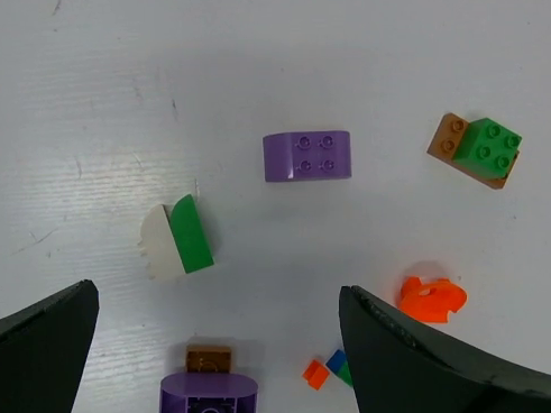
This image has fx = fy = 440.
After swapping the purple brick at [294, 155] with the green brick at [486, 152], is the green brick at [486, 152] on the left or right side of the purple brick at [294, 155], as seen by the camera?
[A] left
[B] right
[A]
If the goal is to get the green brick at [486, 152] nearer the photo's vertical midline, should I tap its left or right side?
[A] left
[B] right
[B]
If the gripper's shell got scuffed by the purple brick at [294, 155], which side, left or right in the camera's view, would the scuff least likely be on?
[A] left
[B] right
[A]
